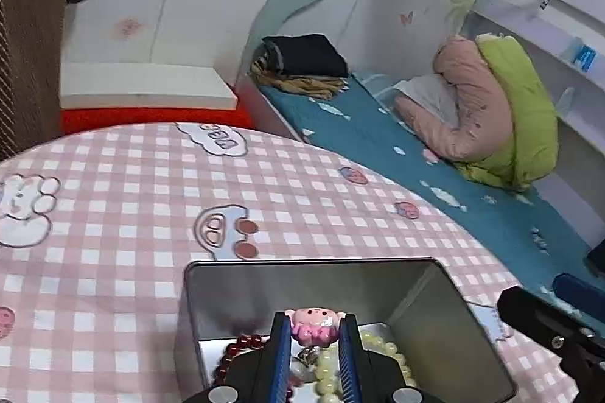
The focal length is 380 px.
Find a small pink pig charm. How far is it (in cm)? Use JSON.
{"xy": [311, 324], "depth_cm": 12.5}
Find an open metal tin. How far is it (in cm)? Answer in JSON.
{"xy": [439, 327], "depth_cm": 20.4}
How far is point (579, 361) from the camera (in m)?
0.11
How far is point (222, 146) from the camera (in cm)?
34.5
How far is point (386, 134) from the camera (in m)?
1.31
